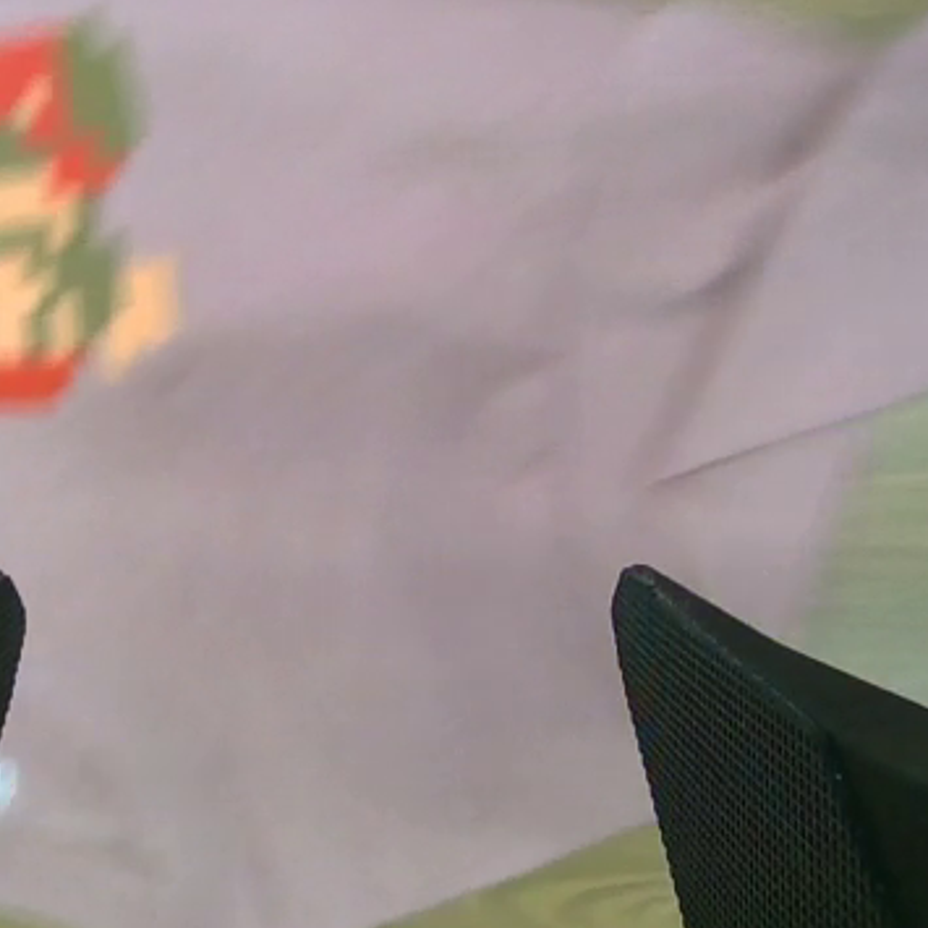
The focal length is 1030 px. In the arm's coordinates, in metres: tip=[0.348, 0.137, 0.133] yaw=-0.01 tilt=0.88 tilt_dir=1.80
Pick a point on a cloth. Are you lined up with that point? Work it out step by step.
Cloth: at (521, 291)
Spot straight below the gripper: (459, 518)
Error right in the picture ~ 0.017 m
Error up in the picture ~ 0.057 m
Picture right, in the arm's axes = (cos(yaw), sin(yaw)) = (cos(-0.01), sin(-0.01)) = (1.000, -0.010)
Picture up, in the arm's axes = (-sin(yaw), cos(yaw)) = (0.010, 1.000)
Move = error right * picture right + error up * picture up = 0.017 * (1.000, -0.010) + 0.057 * (0.010, 1.000) = (0.018, 0.057) m
Target = tip + move = (0.348, 0.137) + (0.018, 0.057) = (0.366, 0.194) m
Distance to move = sqrt(0.018**2 + 0.057**2) = 0.060 m
Lined up (within 0.02 m)? 0.060 >= 0.02, so no
